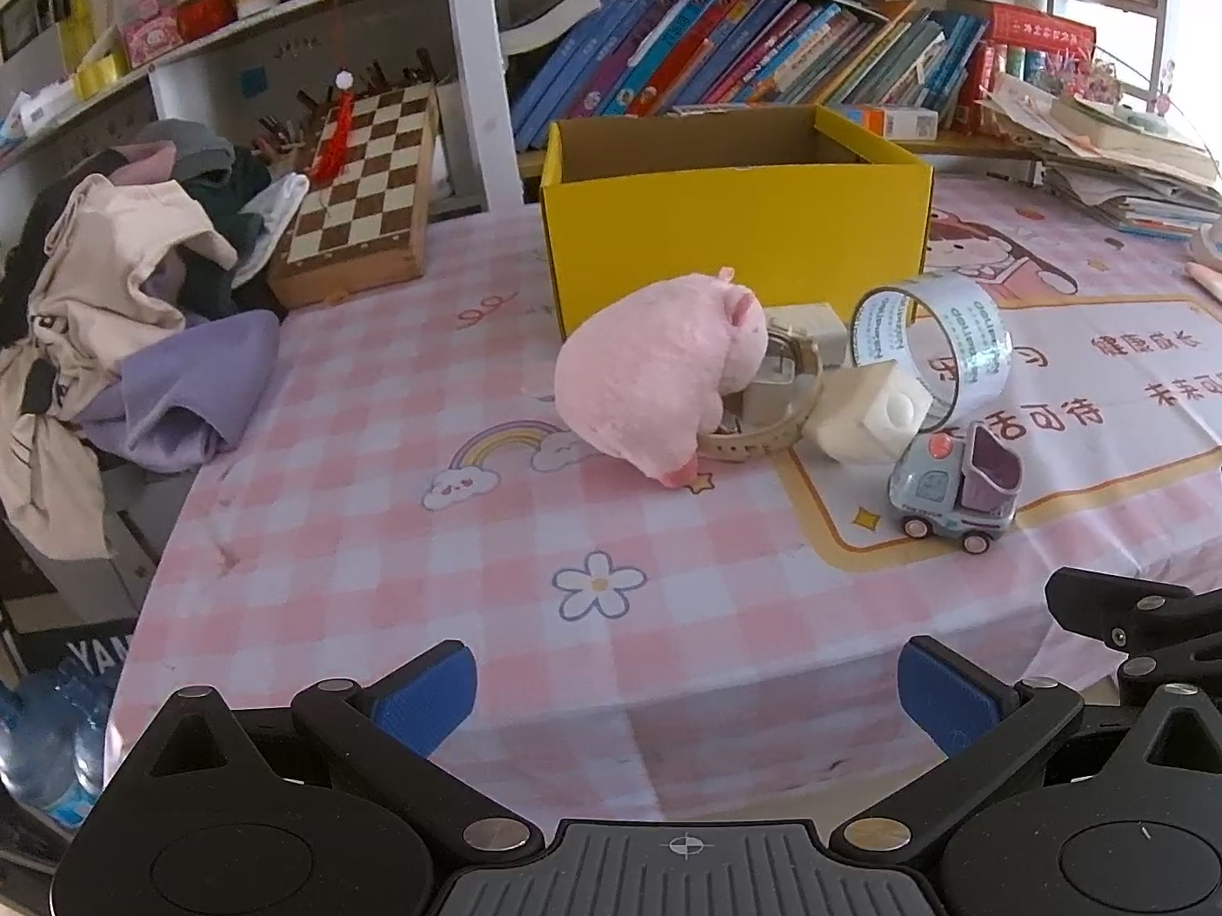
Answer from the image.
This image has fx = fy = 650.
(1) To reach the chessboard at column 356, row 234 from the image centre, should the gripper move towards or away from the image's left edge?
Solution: towards
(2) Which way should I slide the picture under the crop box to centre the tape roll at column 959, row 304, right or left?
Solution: left
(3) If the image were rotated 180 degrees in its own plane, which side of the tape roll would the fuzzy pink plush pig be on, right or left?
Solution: right
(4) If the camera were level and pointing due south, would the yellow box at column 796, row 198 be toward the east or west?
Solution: west
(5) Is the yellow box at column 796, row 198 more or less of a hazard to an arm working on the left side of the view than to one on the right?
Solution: less
